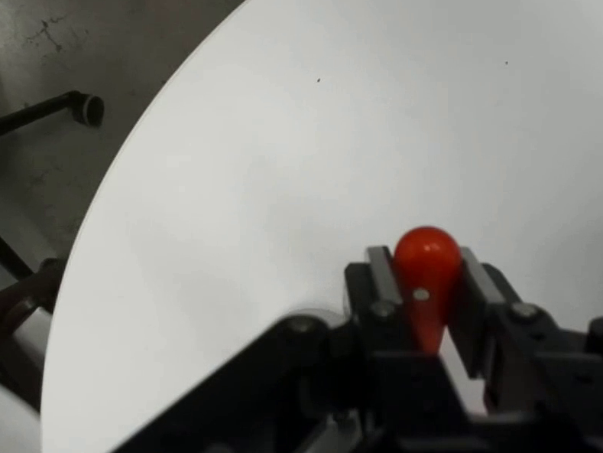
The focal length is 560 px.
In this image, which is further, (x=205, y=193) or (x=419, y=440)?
(x=205, y=193)

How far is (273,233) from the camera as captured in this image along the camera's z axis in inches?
15.09

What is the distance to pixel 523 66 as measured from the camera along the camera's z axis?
33.0cm

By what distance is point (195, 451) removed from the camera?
8.7 cm

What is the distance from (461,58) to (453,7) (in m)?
0.030

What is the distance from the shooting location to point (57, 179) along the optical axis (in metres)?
1.253

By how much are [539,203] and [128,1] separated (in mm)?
1035

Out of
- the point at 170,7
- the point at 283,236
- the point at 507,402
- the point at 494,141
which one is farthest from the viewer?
the point at 170,7

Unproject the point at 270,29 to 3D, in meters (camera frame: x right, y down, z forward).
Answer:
(-0.020, -0.125, 0.355)

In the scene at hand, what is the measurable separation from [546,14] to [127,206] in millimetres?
299

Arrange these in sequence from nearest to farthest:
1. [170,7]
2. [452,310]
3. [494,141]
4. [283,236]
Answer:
1. [452,310]
2. [494,141]
3. [283,236]
4. [170,7]

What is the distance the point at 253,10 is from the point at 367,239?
16.3 cm

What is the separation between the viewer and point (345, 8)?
34.3 cm

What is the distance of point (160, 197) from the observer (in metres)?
0.396

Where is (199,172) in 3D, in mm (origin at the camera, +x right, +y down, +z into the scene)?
(-70, -37, 386)

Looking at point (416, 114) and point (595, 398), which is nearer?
point (595, 398)

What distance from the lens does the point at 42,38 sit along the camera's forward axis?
3.927ft

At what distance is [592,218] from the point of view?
338mm

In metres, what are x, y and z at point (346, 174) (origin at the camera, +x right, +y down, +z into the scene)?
(0.030, -0.034, 0.365)

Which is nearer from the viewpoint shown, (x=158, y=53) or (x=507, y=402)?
(x=507, y=402)

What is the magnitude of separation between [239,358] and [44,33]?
128.1 cm

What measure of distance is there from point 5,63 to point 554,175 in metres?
1.237

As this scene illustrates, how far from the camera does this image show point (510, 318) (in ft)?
0.413
